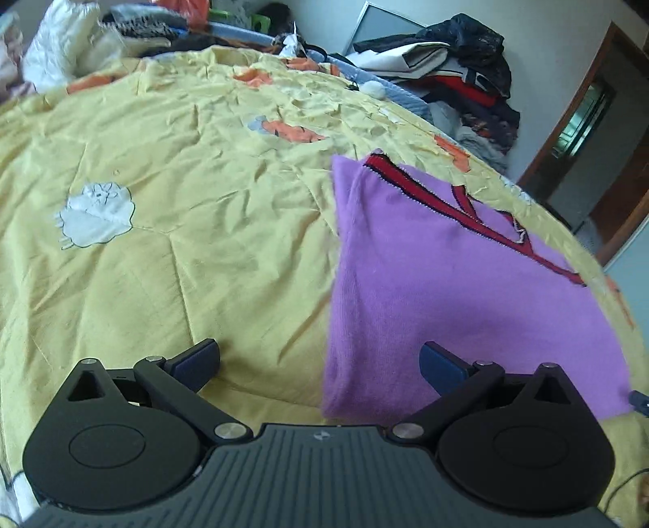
> Find the depth of the point at [374, 500].
1.6 in
> Based on this photo, what's the distance between the point at [213, 377] and the point at [374, 500]?
4.4 in
> The point at [110, 386] or the point at [453, 253]: which one is farther away from the camera?
the point at [453, 253]
